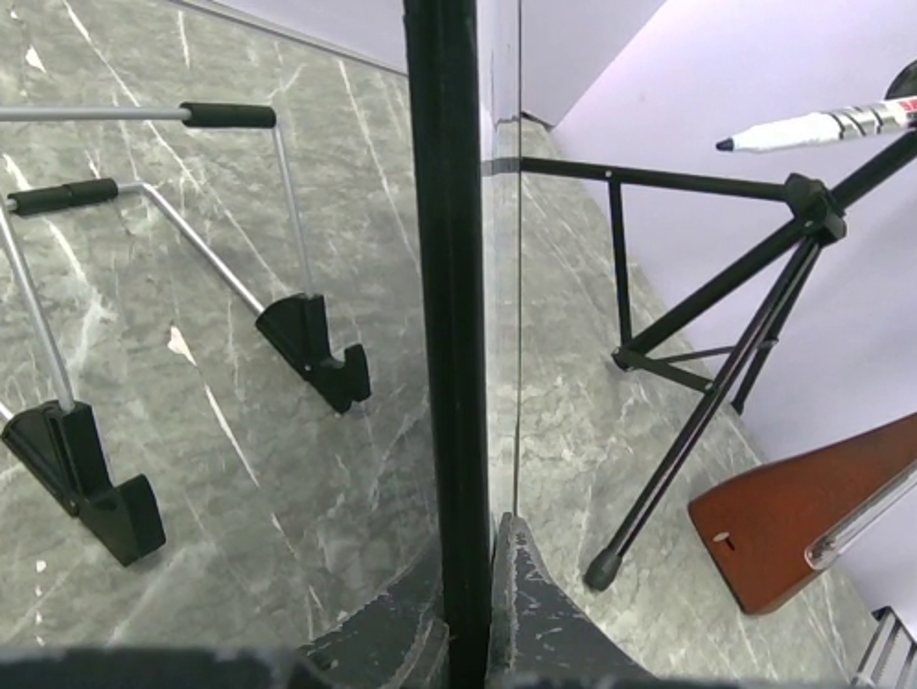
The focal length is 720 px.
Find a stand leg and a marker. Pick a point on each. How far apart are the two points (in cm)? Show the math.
Stand leg: at (603, 570), depth: about 47.0 cm
Marker: at (881, 118), depth: about 22.5 cm
Offset across the image: about 19.3 cm
Depth offset = 47.0 - 22.5 = 24.5 cm
Distance = sqrt(offset across the image^2 + depth offset^2) = sqrt(19.3^2 + 24.5^2) = 31.2 cm
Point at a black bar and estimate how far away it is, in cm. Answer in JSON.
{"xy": [96, 192], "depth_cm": 37.3}
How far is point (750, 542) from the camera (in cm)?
58.4
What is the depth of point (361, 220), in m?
0.529
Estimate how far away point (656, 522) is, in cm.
57.6
